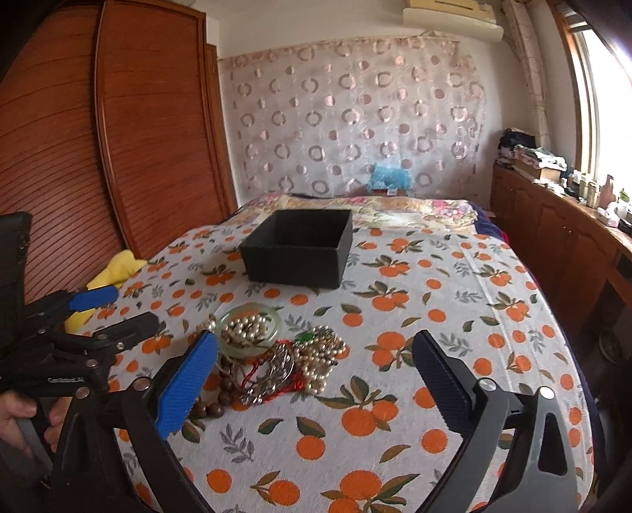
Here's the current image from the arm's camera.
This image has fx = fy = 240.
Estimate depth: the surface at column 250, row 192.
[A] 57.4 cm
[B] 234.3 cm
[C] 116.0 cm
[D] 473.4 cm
[B]
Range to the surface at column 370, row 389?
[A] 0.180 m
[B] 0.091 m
[A]
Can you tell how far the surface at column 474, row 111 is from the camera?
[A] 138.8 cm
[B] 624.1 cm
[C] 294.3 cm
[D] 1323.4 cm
[A]
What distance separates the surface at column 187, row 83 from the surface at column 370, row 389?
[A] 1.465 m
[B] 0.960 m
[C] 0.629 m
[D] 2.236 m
[A]
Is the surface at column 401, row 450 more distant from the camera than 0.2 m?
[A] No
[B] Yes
[A]
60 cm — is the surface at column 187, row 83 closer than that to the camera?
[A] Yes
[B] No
[B]
